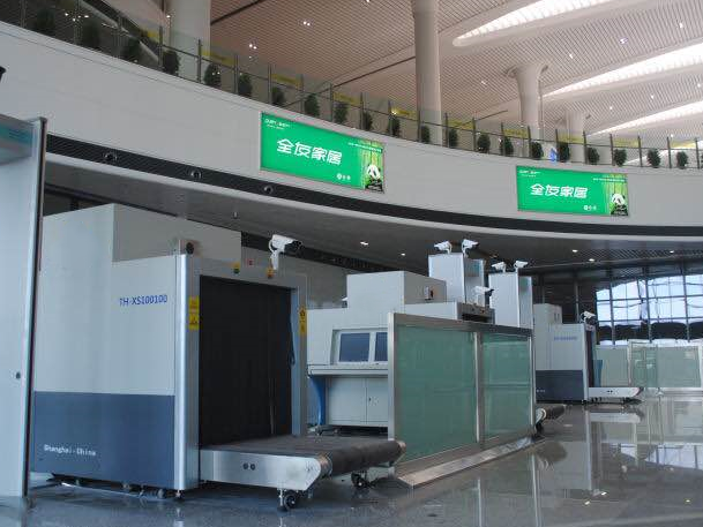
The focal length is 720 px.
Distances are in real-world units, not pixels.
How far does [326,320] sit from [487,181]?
12.0 meters

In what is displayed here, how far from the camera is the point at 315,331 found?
31.8 feet

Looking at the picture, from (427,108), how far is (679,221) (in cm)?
890

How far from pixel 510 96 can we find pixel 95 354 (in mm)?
27281

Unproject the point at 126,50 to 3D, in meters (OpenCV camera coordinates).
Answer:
(-4.22, -4.01, 13.18)

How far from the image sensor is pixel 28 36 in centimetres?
1150

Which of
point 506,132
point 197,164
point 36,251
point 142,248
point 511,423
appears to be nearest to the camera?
point 36,251

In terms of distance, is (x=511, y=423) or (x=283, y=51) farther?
(x=283, y=51)

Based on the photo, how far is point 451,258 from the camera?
11727mm

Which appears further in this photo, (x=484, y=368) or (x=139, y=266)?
(x=484, y=368)

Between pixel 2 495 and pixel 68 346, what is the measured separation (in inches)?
52.1

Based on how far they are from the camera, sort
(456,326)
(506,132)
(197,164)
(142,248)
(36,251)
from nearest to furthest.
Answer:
(36,251), (142,248), (456,326), (197,164), (506,132)

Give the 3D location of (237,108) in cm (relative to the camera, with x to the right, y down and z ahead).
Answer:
(-243, -329, 1508)

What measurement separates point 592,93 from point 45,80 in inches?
943

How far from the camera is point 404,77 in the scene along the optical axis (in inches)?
1089

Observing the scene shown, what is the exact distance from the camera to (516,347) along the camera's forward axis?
9.26 metres

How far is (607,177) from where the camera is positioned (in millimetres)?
22379

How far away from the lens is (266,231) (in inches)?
775

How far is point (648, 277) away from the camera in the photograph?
29251 millimetres

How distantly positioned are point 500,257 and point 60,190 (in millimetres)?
15856

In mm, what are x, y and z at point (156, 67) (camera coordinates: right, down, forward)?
(-3783, -3806, 13659)

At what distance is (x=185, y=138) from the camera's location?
13.9 meters

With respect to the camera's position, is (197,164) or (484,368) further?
(197,164)
